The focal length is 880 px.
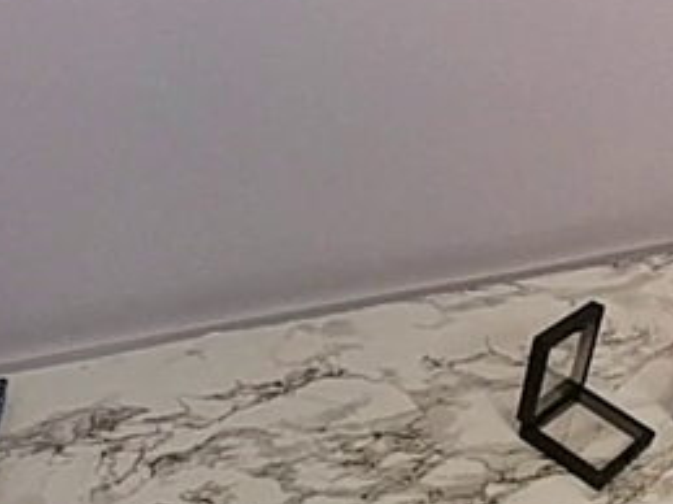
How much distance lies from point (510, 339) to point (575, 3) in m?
0.267

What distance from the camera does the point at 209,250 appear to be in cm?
64.1

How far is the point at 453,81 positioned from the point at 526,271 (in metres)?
0.200

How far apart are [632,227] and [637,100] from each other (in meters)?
0.136

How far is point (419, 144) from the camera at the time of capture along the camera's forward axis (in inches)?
26.09

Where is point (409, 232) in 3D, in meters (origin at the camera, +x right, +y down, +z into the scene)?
(0.058, -0.016, 0.702)

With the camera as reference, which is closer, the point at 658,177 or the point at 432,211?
the point at 432,211

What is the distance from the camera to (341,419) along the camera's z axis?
575 mm

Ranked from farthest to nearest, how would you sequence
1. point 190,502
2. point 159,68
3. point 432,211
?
point 432,211, point 159,68, point 190,502

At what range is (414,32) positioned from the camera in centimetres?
61.2

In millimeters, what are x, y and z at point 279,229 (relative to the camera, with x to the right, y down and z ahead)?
(-43, -16, 654)

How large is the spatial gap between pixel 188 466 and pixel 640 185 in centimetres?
48.9

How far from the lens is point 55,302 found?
2.008 ft

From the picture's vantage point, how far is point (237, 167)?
615 millimetres

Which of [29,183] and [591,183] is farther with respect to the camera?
[591,183]

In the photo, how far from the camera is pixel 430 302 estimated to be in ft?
2.284

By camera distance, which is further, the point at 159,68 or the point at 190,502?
the point at 159,68

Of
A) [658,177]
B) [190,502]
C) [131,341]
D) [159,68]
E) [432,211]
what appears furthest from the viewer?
[658,177]

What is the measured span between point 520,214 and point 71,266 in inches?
14.73

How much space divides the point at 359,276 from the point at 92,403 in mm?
244

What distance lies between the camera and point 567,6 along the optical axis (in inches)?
25.45

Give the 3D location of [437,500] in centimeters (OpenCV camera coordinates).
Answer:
(6.1, 15.1, 51.8)

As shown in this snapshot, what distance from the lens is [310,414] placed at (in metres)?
0.576
